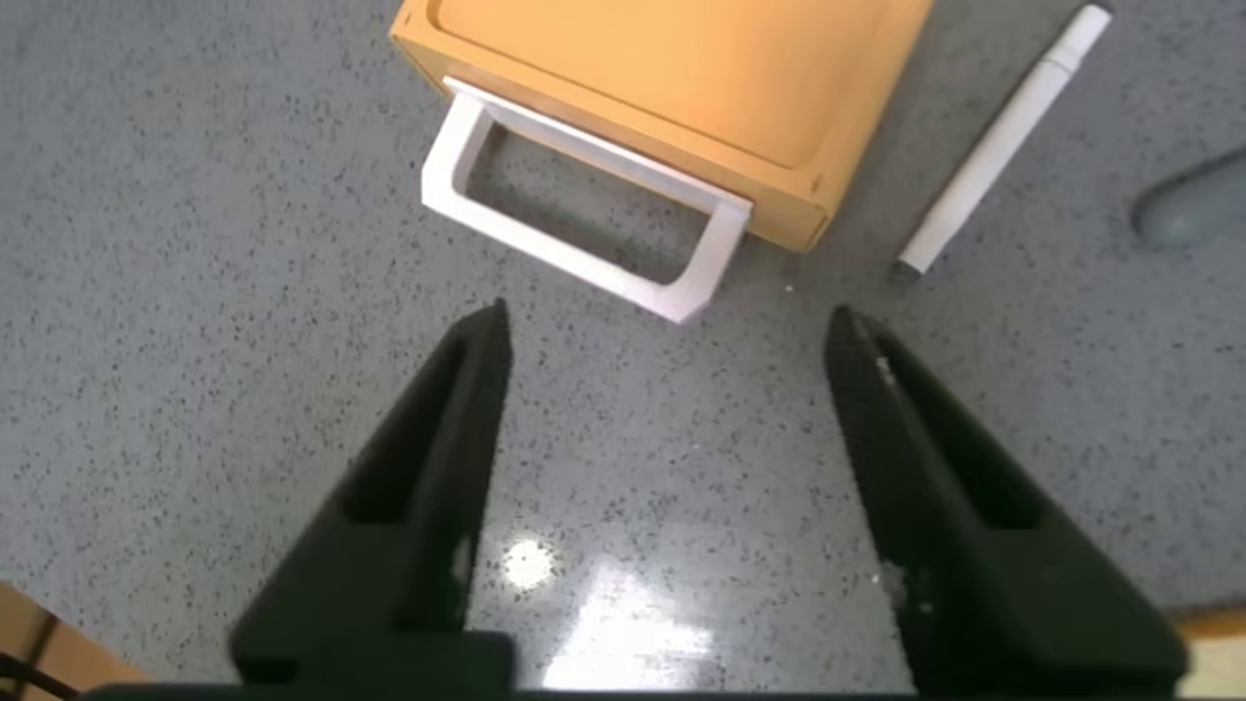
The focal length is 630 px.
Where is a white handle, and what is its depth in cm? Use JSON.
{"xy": [672, 300], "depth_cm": 27.1}
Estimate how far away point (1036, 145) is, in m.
0.29
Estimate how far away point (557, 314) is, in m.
0.32
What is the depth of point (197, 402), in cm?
35.0
